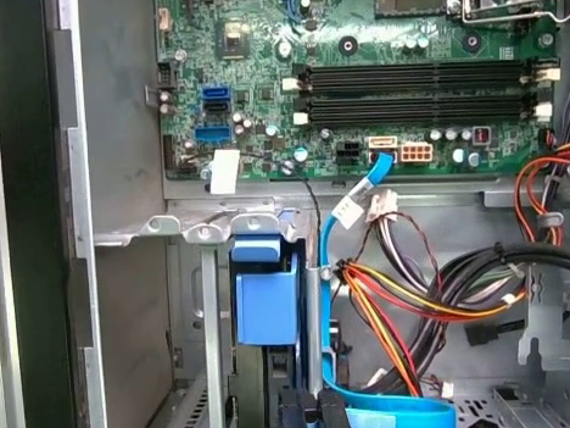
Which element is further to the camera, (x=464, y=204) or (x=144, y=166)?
(x=464, y=204)

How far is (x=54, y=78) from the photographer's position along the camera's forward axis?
157mm

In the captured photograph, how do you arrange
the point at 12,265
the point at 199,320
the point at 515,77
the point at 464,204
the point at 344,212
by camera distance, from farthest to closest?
the point at 199,320 → the point at 464,204 → the point at 515,77 → the point at 344,212 → the point at 12,265

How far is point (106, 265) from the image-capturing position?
23.1 centimetres

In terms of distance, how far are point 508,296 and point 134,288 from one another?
206 mm

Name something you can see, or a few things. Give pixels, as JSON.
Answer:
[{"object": "flat bright-blue data cable", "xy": [385, 415]}]

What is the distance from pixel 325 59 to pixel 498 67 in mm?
104

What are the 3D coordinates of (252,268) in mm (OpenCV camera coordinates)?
(-12, 20, 173)

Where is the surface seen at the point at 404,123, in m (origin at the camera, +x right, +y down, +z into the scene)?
(0.074, -0.055, 0.297)

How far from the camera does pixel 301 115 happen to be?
0.930 ft

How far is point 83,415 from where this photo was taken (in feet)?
0.552

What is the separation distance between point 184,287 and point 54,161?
0.623ft

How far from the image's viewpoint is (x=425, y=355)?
26.1 cm

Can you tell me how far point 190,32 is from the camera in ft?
0.999

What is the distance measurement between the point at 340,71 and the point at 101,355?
8.33 inches

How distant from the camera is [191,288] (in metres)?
0.334

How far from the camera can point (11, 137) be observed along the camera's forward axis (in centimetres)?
15.7

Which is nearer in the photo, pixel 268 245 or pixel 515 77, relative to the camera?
pixel 268 245
